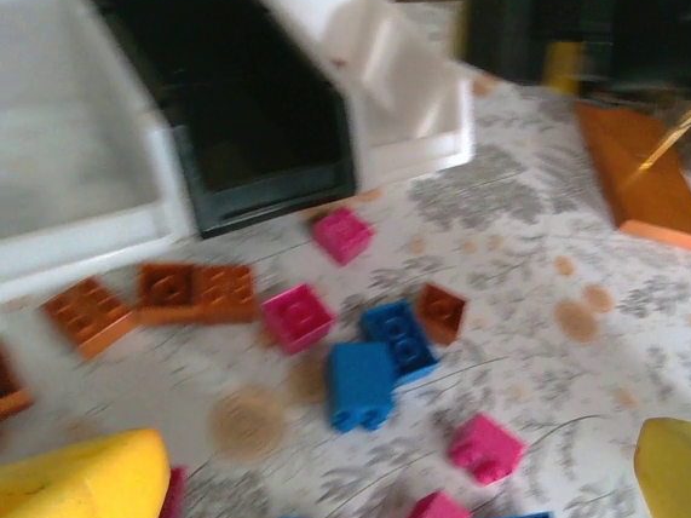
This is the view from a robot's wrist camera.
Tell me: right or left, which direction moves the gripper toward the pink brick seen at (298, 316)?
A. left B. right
A
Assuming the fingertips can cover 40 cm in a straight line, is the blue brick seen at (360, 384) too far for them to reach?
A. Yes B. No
B
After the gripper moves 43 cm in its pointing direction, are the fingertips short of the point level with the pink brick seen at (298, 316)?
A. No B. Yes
A
